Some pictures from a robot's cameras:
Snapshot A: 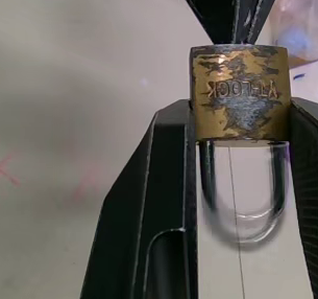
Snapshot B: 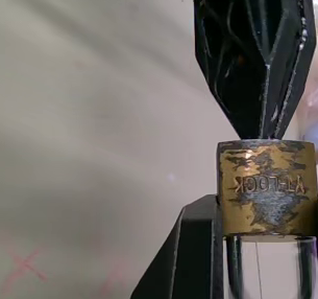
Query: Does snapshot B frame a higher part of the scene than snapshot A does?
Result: yes
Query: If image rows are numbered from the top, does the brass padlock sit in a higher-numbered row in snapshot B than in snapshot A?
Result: yes
